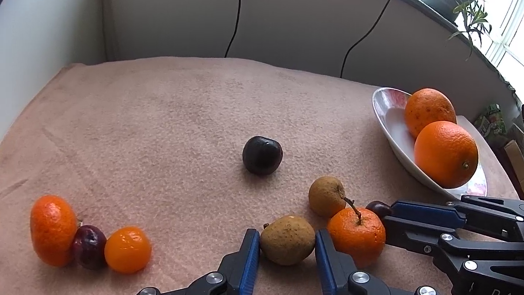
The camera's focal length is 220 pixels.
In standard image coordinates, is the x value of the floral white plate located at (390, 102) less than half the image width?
no

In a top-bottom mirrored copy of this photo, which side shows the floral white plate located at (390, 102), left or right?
right

